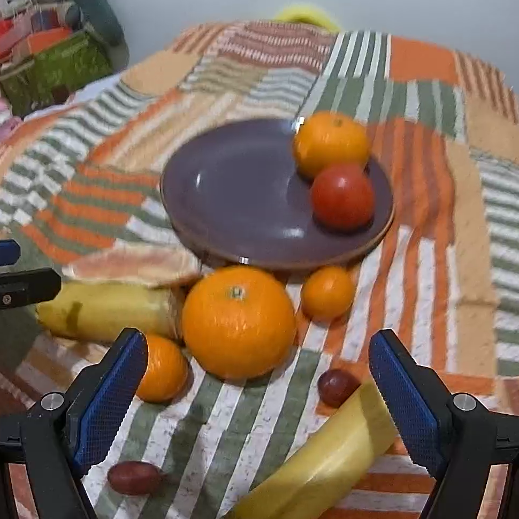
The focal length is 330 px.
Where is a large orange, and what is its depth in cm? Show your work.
Location: (237, 314)
Opposite edges: (188, 348), (289, 298)
Apparent span = sqrt((289 - 188)**2 + (348 - 298)**2) = 113 px
Real span ~ 5.9 cm
Depth = focal length * real span / apparent span = 330 * 5.9 / 113 = 17.2 cm
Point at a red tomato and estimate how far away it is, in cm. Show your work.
Location: (341, 191)
Opposite edges: (336, 164), (349, 231)
Apparent span = sqrt((349 - 336)**2 + (231 - 164)**2) = 68 px
Real span ~ 4.9 cm
Depth = focal length * real span / apparent span = 330 * 4.9 / 68 = 23.8 cm
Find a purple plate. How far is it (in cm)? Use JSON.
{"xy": [234, 196], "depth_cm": 27.1}
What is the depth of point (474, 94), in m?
0.368
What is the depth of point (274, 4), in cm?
105.9
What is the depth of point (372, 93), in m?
0.394
